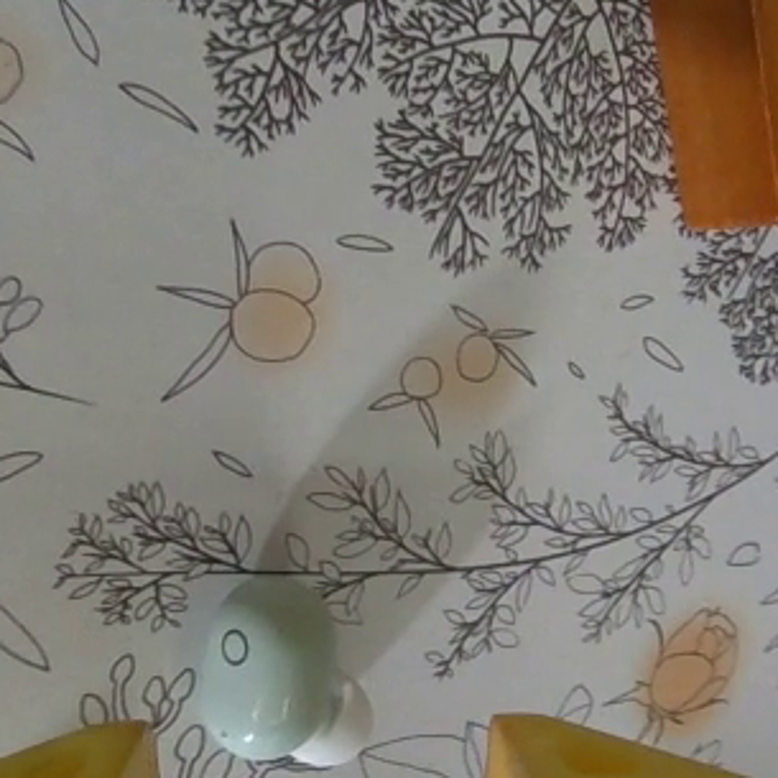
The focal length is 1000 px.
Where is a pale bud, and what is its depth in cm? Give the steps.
Position in the image: (269, 692)
Edges: (275, 760), (289, 579)
Span in the image = √((289 − 275)² + (760 − 579)²) = 182 px
Physical span ≈ 2.1 cm
Depth = focal length × physical span ÷ span in the image = 1000 × 2.1 ÷ 182 = 11.5 cm
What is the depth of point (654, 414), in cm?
15.1
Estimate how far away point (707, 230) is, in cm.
15.1
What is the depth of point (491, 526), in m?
0.141
